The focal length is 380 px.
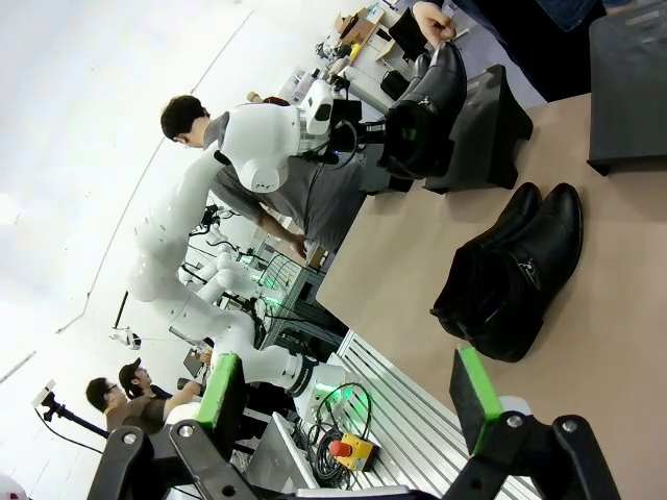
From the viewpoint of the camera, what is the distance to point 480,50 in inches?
106.56

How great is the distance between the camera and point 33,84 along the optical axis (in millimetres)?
2407

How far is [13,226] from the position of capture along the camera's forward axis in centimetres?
260.7

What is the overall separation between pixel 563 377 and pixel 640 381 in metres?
0.104

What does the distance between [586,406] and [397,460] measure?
0.503 metres

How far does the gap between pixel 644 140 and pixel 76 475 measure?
2.900 meters

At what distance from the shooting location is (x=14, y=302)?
2.556 m

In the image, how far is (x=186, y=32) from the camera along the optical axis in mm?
2821

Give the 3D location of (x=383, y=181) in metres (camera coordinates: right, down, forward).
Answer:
(0.134, -0.208, 1.021)

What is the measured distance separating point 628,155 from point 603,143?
0.152 ft

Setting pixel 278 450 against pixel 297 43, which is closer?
pixel 278 450

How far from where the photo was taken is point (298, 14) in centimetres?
311.2

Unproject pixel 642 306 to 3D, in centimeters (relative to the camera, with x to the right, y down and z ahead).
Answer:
(34.1, 5.5, 31.5)

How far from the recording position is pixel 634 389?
0.283 metres

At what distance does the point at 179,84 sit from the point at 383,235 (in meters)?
2.846

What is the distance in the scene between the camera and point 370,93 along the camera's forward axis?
315.5 cm

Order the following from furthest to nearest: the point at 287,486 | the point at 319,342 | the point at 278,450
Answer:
the point at 319,342 → the point at 278,450 → the point at 287,486

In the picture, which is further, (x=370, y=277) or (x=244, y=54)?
(x=244, y=54)

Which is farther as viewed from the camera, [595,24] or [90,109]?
[90,109]

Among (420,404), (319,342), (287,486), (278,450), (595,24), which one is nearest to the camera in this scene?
(595,24)

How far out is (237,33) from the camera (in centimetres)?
297.4

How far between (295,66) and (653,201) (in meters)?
3.451

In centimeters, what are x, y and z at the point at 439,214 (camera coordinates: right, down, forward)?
(23.2, -9.6, 81.0)
